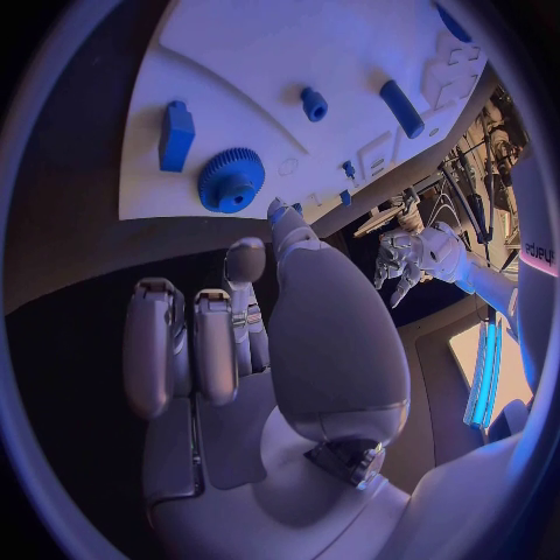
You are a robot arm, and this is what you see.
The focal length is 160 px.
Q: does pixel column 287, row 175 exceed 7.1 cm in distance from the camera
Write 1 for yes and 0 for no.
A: 1
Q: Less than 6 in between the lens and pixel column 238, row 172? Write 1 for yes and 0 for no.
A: 1
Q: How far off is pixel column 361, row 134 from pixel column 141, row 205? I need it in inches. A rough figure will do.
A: 9 in
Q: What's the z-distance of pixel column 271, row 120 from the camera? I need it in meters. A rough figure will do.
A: 0.09 m
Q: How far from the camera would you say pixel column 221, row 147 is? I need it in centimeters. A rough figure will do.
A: 9 cm
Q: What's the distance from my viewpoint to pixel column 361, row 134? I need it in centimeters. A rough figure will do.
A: 13 cm
